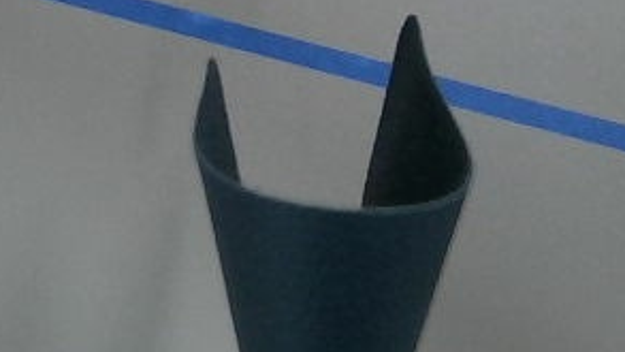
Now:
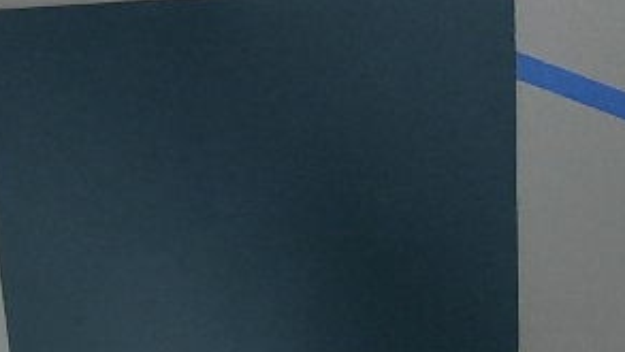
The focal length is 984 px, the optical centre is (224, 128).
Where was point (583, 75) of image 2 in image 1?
[583, 112]
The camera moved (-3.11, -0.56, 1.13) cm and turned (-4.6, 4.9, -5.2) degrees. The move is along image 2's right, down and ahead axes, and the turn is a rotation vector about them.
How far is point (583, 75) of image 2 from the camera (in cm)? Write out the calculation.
In image 1: (583, 112)
Lens distortion: small
Without the rotation = (583, 112) rotated by (4.6, -4.9, 5.2) degrees = (495, 62)
Parallax in x = 495 − 583 = -88 px
Pixels from centre = 495 − 224 = 271 px
Depth = (focal length × move right − pixels from centre × move ahead) ÷ parallax = (984 × (-3.11) − 271 × 1.13) ÷ (-88) = (-3060.24 − 306.23) ÷ (-88) = -3366.47 ÷ (-88) = 38.3 cm
